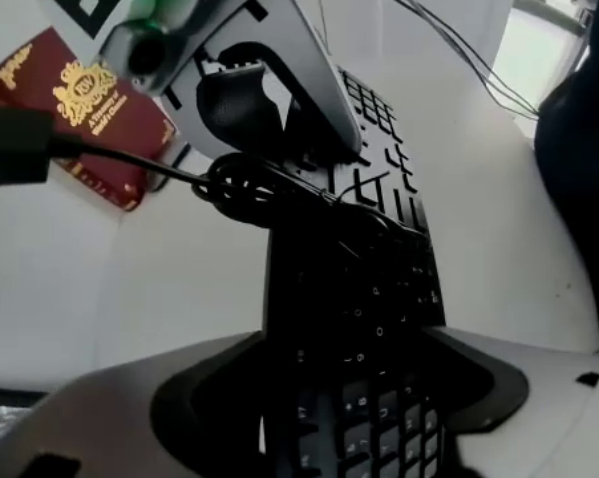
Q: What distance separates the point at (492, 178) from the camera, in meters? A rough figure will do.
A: 0.14m
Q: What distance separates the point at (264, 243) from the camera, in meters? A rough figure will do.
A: 0.19m
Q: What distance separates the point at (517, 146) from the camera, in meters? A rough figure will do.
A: 0.14m
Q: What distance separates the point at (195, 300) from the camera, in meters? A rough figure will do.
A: 0.19m
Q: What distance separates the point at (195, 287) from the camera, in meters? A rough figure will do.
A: 0.20m
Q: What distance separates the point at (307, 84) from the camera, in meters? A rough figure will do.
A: 0.08m
